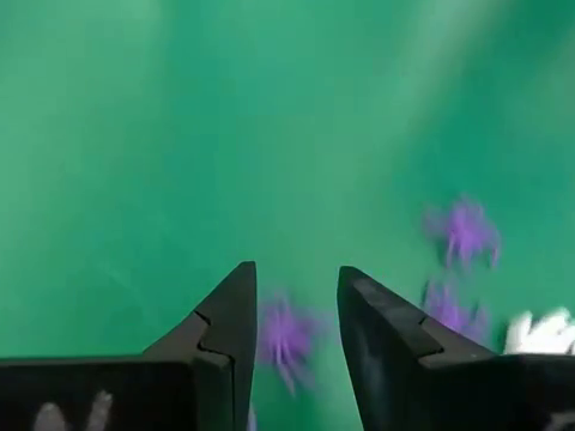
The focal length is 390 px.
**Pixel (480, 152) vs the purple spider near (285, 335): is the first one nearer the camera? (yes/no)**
No

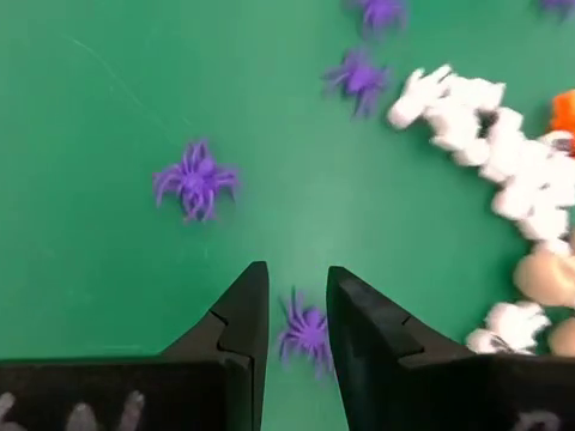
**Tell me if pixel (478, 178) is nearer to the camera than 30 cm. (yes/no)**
Yes

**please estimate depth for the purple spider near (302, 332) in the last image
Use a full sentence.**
Relative to the camera, the purple spider near (302, 332) in the last image sits at a depth of 15.3 cm.

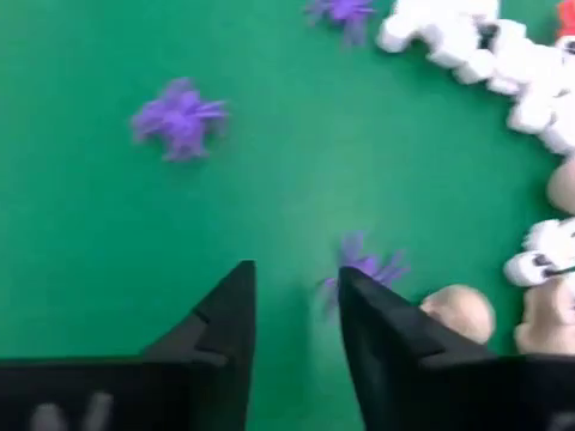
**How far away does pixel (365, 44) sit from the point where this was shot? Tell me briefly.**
Pixel (365, 44) sits 16.7 cm from the camera.

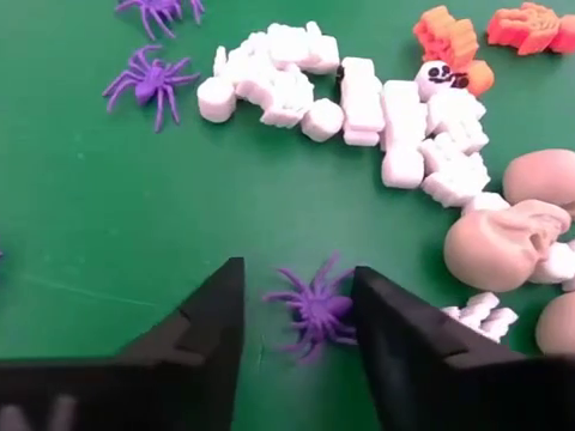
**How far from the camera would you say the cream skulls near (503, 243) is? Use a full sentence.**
Seen from the camera, the cream skulls near (503, 243) lie at a depth of 10.6 cm.

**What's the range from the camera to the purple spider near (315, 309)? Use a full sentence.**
The distance between the lens and the purple spider near (315, 309) is 10.9 cm.

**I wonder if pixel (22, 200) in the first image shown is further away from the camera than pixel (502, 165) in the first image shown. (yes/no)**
No

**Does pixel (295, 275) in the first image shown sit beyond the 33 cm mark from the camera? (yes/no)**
No

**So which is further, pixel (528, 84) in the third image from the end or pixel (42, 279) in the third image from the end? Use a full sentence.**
Of pixel (528, 84) in the third image from the end and pixel (42, 279) in the third image from the end, the one sitting further away is pixel (528, 84) in the third image from the end.

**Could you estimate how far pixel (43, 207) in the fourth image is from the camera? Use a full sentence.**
The camera sees pixel (43, 207) in the fourth image at a depth of 10.8 cm.

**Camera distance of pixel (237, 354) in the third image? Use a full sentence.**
The distance from the camera to pixel (237, 354) in the third image is 6.8 cm.

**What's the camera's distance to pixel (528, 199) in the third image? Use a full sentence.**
The estimated depth of pixel (528, 199) in the third image from the camera is 15.9 cm.

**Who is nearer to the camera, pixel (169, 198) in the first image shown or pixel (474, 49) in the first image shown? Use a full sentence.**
Between pixel (169, 198) in the first image shown and pixel (474, 49) in the first image shown, the one closer to the camera is pixel (169, 198) in the first image shown.

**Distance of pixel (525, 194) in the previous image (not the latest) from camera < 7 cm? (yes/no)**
No

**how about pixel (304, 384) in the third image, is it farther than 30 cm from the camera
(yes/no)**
No

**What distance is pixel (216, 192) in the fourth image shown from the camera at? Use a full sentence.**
The picture puts pixel (216, 192) in the fourth image shown at a depth of 11.8 cm.

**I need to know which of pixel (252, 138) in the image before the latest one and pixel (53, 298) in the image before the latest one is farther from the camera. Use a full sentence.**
Of the pair pixel (252, 138) in the image before the latest one and pixel (53, 298) in the image before the latest one, the one farther out is pixel (252, 138) in the image before the latest one.

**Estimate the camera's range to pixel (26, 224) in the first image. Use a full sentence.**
From where the picture was taken, pixel (26, 224) in the first image is about 14.7 cm away.

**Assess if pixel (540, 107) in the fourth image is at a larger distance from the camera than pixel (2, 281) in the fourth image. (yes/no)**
Yes

